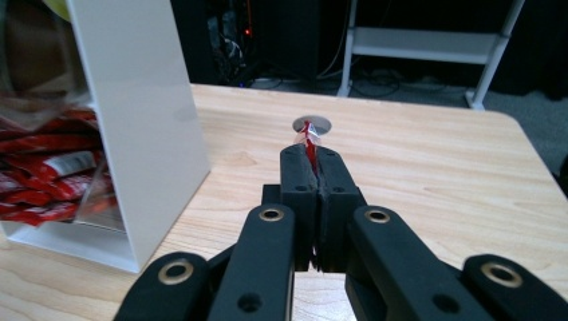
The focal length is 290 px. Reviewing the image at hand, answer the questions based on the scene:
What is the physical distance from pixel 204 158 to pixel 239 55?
185.9 centimetres

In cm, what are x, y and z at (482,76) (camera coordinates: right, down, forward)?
(106.0, -44.4, 153.5)

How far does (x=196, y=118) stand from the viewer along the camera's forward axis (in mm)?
271

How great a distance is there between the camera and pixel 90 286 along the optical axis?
0.710 ft

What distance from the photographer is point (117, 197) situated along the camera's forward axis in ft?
0.630

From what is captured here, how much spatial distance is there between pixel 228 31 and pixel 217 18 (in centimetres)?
10.3

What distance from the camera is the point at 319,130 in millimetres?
371

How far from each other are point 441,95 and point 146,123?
1.945m

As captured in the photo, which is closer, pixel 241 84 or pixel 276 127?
pixel 276 127

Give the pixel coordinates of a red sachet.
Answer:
(308, 137)

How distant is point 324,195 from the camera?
0.081 meters

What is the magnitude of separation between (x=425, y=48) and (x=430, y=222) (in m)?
1.595

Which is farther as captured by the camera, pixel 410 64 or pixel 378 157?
pixel 410 64

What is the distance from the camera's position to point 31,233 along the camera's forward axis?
0.256 m

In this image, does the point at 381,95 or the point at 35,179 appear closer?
the point at 35,179

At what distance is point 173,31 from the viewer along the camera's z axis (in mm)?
222

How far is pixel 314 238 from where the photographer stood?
0.278 feet

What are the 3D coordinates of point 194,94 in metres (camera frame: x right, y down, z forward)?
(-0.139, -0.104, 0.458)
